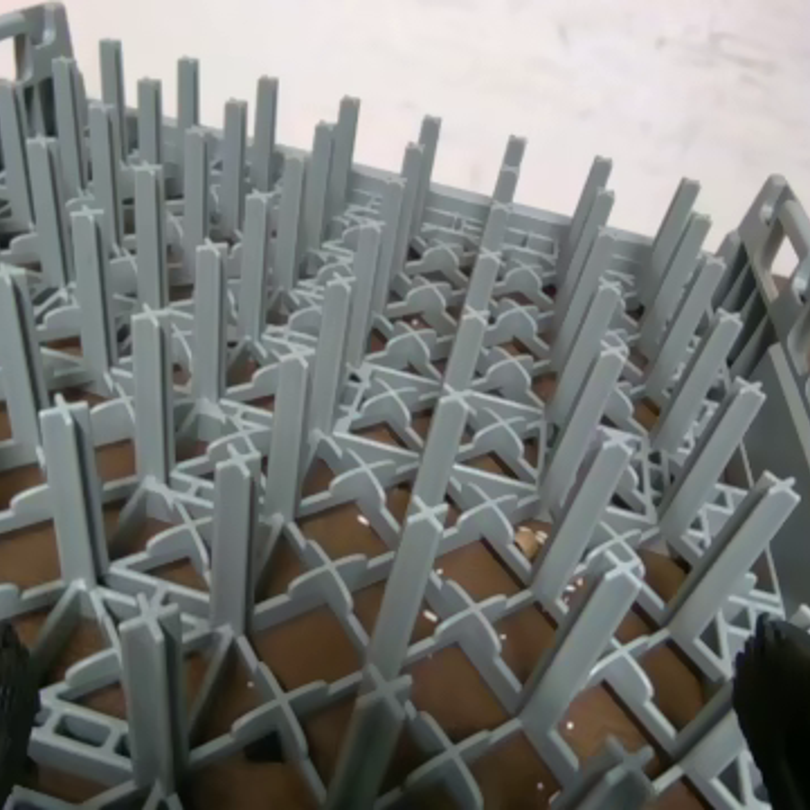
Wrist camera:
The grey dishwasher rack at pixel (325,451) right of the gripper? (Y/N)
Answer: N.
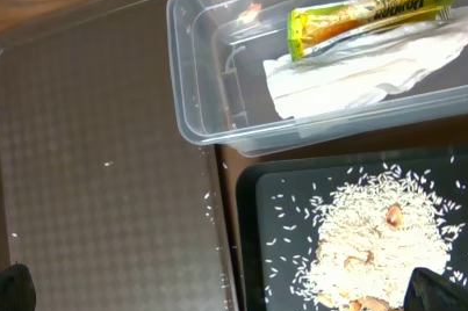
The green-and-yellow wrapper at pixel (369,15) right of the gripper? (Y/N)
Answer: Y.
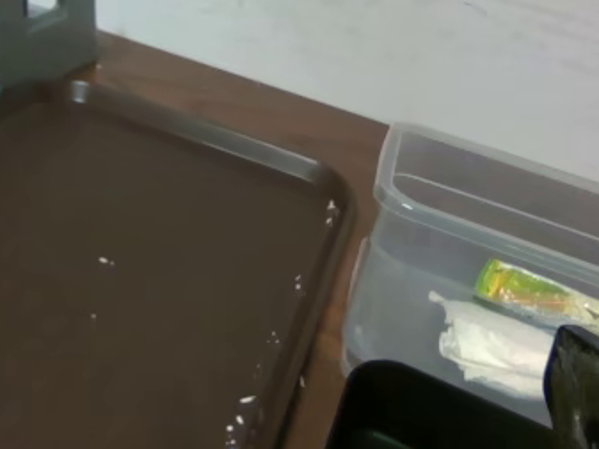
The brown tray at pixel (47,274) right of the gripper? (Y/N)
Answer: N.
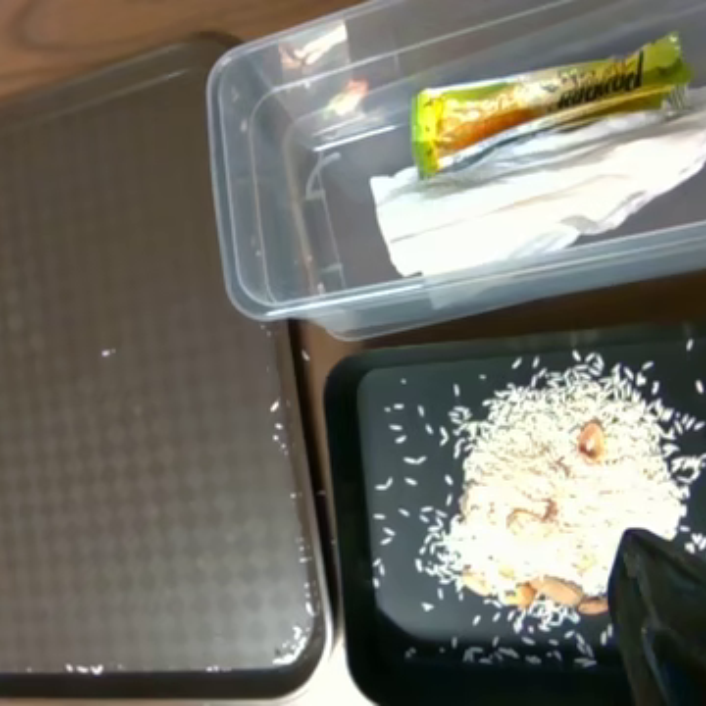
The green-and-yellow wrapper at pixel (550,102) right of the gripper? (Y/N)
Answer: Y.
